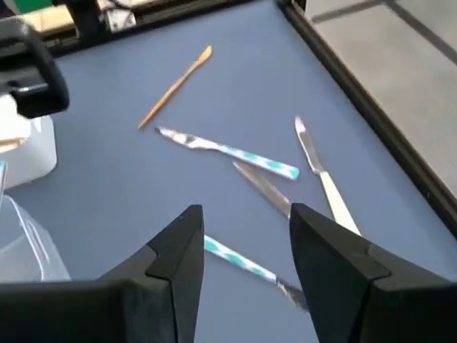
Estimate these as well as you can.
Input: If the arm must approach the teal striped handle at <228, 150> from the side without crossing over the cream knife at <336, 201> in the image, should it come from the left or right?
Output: left
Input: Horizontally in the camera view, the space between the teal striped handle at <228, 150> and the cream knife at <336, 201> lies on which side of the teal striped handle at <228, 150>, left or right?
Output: right
